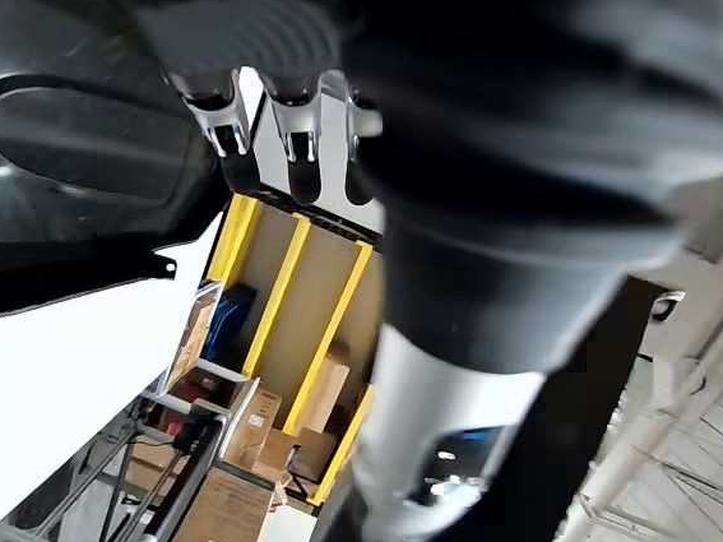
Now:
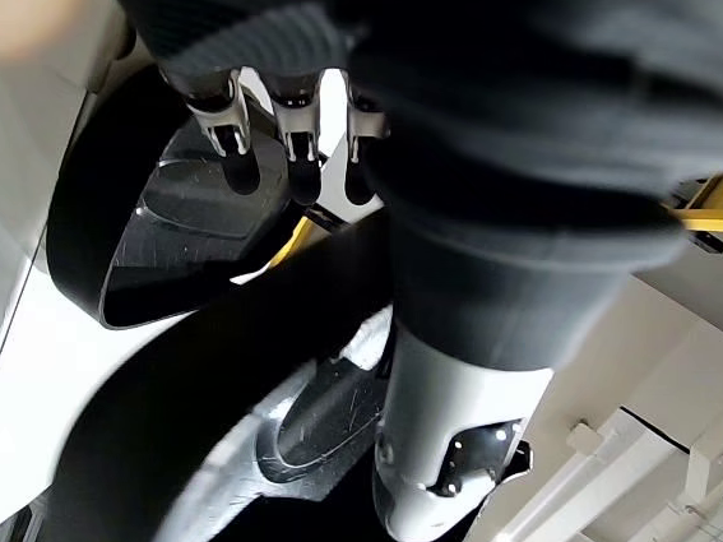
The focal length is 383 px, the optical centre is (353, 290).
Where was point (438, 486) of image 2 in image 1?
moved
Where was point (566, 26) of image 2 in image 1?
on the gripper
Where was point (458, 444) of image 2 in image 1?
moved
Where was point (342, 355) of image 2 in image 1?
moved
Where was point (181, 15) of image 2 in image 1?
on the gripper
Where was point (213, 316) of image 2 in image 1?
moved
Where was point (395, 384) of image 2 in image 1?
moved
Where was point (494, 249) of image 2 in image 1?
on the gripper
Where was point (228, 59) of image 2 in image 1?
on the gripper
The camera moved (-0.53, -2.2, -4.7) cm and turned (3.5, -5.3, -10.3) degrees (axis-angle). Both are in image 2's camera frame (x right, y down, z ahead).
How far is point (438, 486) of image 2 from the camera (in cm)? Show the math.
Match in image 1: it moved, so can't triangulate
Depth ≈ 10.3 cm
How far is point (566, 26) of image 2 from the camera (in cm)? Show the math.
Match in image 1: it moves with the camera, so can't triangulate
Depth ≈ 4.4 cm
